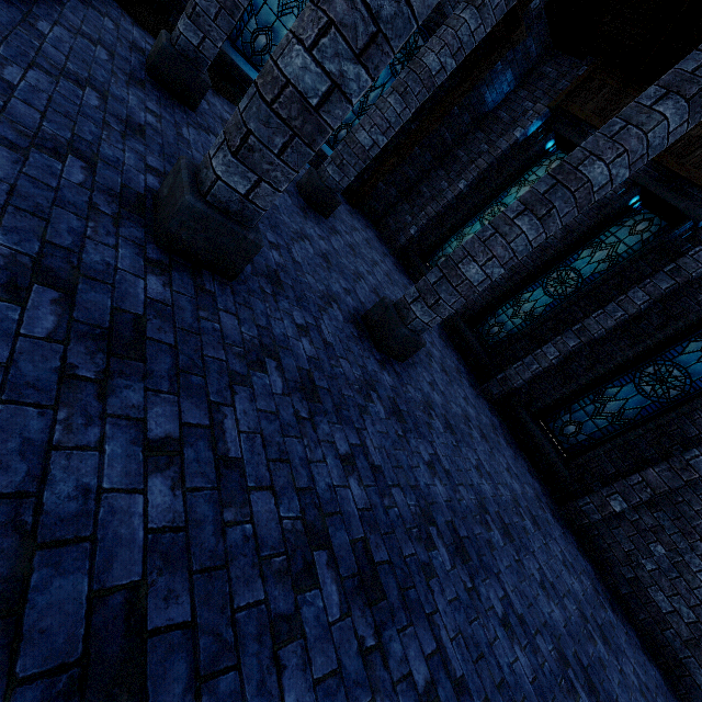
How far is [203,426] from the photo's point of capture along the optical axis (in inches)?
81.4

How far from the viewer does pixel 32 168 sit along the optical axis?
2.31 m

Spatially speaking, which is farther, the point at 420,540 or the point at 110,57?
the point at 110,57

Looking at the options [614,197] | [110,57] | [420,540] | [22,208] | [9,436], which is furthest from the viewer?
[614,197]

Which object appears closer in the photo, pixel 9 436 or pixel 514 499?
pixel 9 436

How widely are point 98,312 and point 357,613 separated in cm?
230

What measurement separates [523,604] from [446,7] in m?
12.1

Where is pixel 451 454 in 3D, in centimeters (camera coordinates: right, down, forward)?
(134, 138, 468)

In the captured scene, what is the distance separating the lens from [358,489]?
109 inches

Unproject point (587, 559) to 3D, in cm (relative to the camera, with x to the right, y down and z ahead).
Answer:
(436, 385, 647)

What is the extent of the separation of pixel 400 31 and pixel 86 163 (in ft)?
8.26

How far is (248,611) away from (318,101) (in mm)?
3042

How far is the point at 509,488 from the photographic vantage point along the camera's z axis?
5641 mm

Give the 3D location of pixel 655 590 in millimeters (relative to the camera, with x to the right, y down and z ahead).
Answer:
(5217, 4108, 6016)

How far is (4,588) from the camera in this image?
1129 millimetres

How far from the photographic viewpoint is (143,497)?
1593 millimetres

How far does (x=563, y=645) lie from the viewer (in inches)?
146

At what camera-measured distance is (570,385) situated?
7.70 m

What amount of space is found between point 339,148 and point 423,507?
22.0 ft

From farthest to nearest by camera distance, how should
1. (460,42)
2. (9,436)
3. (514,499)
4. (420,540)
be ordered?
(460,42)
(514,499)
(420,540)
(9,436)

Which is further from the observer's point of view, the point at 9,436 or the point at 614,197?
the point at 614,197

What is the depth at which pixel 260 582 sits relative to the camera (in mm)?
1749

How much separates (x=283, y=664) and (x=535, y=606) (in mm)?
3465
